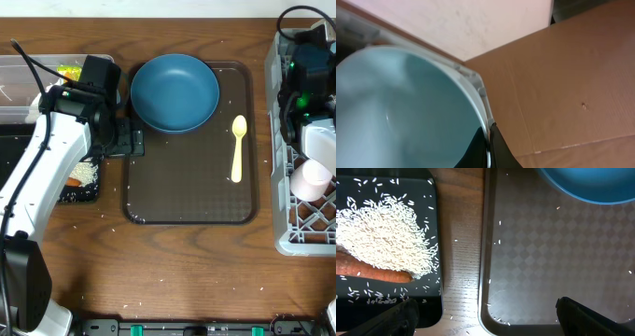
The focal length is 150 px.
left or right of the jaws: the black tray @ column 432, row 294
left

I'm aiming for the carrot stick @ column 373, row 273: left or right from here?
left

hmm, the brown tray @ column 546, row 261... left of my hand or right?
right

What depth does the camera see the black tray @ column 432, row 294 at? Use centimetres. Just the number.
21.6

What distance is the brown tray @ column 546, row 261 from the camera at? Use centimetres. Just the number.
21.9

